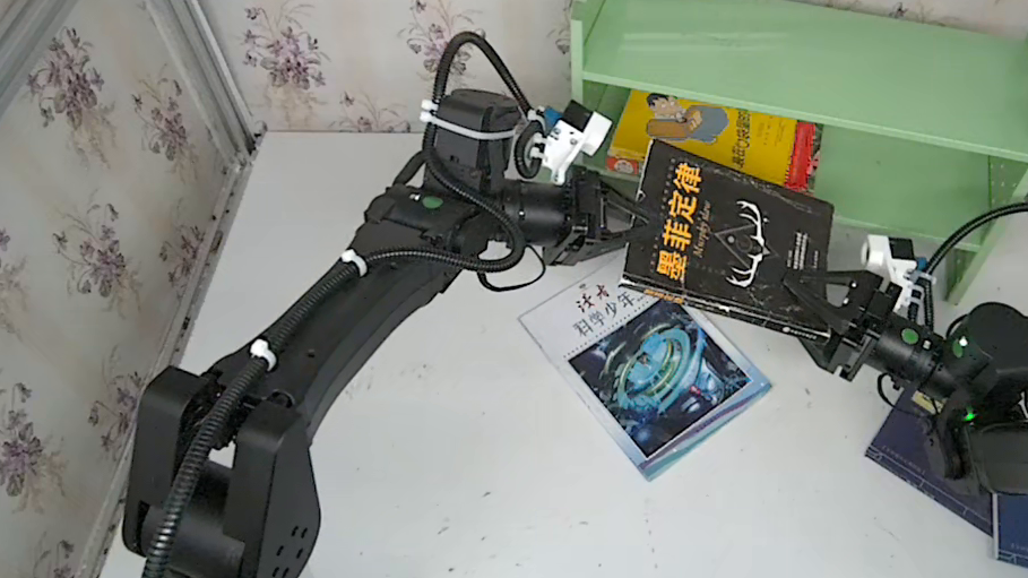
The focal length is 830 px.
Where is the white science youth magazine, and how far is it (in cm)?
(665, 381), 96.9 cm
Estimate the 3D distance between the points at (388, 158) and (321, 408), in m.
0.784
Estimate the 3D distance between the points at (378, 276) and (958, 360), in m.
0.488
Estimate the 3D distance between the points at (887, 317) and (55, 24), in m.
0.849
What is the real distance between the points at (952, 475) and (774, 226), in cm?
27.4
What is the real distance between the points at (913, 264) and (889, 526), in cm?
28.3
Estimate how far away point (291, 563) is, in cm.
49.0
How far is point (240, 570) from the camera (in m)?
0.459
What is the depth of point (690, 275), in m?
0.766
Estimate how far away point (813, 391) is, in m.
0.967
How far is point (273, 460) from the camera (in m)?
0.443
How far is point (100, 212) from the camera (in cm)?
94.1
